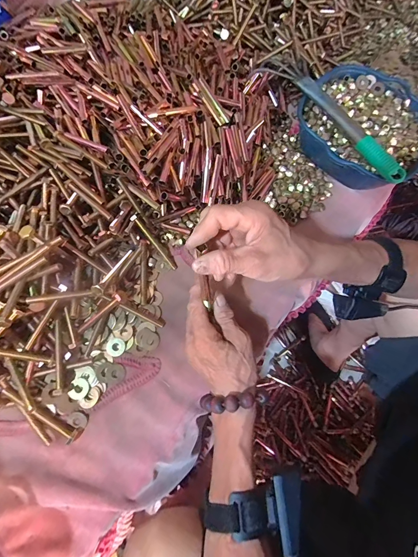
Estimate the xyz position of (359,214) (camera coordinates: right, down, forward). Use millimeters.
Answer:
(268, -117, 519)

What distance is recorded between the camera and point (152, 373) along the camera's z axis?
425 millimetres

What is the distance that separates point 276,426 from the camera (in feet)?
2.627

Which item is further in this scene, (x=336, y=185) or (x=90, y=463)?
(x=336, y=185)

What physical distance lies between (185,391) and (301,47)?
27.19 inches

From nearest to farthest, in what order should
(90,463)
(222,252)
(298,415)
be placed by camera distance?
(222,252) → (90,463) → (298,415)

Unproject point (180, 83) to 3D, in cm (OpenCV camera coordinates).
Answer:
(-5.2, -36.2, 51.0)

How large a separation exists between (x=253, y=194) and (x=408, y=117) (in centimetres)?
32.6

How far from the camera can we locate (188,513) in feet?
1.316

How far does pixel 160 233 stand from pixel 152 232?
0.040ft

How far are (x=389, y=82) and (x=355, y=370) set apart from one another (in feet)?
2.390

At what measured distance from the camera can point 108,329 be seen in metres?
0.425

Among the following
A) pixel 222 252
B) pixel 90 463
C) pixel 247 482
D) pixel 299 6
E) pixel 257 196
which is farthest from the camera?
pixel 299 6

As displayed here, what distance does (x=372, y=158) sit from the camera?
448mm

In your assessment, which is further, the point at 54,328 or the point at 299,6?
the point at 299,6

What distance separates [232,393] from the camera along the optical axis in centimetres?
35.9

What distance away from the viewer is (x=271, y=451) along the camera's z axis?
0.767 meters

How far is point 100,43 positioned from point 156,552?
2.460 feet

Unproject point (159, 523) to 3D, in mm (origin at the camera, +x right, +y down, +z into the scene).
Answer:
(-56, 273, 372)

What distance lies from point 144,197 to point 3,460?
366 mm

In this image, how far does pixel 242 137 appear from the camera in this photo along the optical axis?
0.477 m

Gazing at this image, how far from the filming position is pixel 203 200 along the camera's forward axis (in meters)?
0.474

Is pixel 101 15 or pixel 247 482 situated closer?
pixel 247 482
